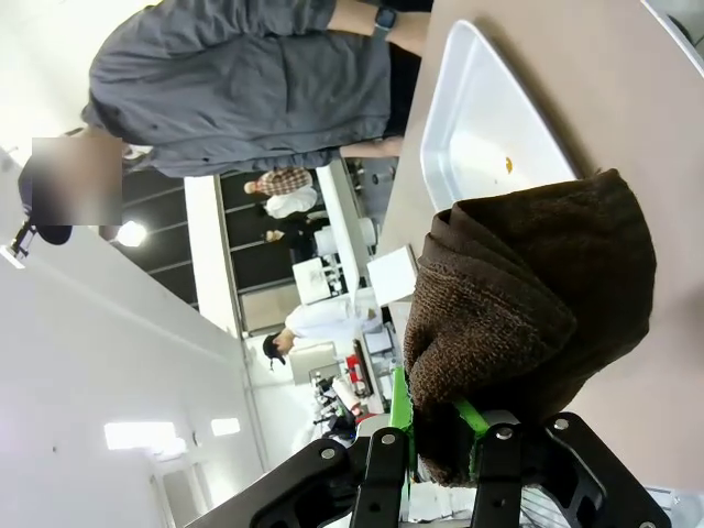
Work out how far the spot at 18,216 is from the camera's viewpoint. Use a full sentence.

In camera coordinates, the spot at 18,216 has a depth of 176.2 centimetres.

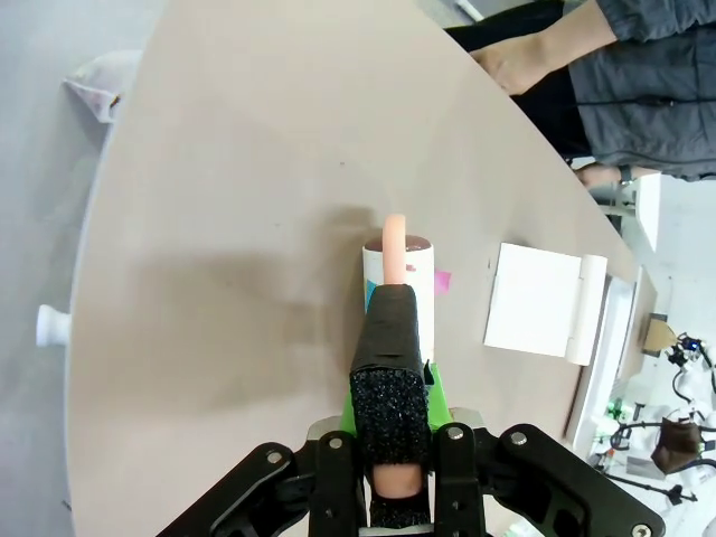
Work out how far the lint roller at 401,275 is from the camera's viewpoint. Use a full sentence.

In camera coordinates, the lint roller at 401,275 has a depth of 18.5 centimetres.

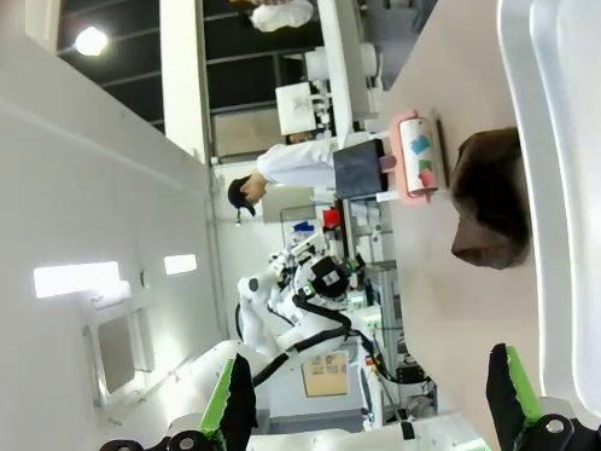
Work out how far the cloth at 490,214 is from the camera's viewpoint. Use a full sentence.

In camera coordinates, the cloth at 490,214 has a depth of 38.5 centimetres.

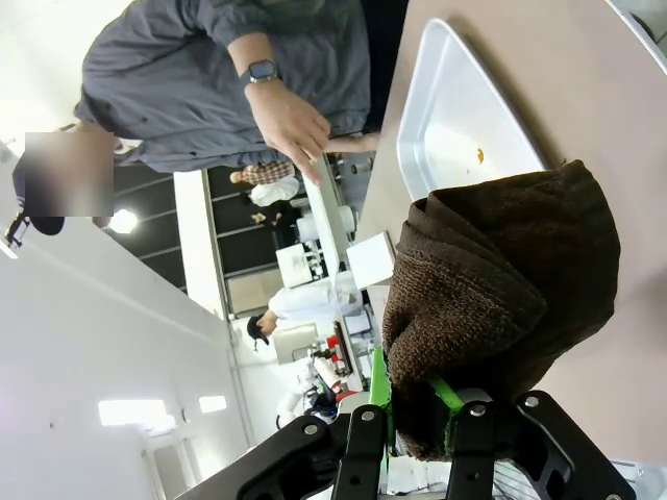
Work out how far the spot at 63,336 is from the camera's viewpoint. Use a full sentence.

In camera coordinates, the spot at 63,336 has a depth of 201.5 centimetres.

